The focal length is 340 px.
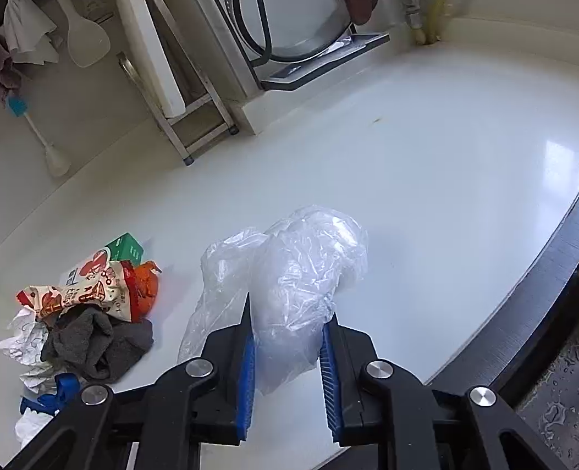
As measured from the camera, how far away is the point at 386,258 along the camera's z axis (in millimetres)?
195

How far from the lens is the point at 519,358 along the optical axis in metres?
0.123

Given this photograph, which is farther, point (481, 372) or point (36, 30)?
point (36, 30)

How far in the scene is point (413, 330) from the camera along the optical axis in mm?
156

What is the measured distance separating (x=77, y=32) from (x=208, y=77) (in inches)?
10.21

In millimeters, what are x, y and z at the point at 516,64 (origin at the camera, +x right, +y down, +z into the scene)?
(269, -200, 296)

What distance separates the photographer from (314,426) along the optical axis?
0.141 m

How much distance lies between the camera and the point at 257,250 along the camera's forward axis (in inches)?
5.03

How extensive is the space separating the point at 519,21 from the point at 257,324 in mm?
455

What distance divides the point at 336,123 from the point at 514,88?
0.644ft

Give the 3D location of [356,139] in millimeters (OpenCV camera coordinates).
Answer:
(62, -88, 300)

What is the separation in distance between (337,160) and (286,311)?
20.4 centimetres

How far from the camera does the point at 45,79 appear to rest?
1.390 ft

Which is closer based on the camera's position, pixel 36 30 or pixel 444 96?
pixel 444 96

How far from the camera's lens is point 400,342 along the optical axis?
0.507ft

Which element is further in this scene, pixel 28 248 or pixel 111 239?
pixel 28 248

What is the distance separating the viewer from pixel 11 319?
0.340 meters
